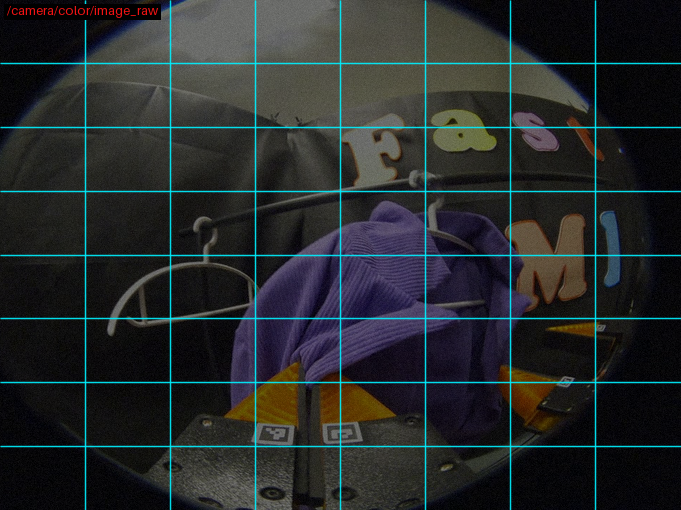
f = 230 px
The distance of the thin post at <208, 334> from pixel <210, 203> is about 41 centimeters.
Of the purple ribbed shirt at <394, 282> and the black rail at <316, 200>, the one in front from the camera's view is the purple ribbed shirt.
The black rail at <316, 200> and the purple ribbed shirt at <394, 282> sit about 18 centimeters from each other.
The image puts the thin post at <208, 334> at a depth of 33 centimeters.
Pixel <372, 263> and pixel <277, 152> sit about 93 centimeters from each other.
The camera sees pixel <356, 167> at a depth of 81 centimeters.
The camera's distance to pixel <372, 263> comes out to 18 centimeters.
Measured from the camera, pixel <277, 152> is 89 centimeters away.
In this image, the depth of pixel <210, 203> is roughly 54 centimeters.
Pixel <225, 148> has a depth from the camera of 63 centimeters.
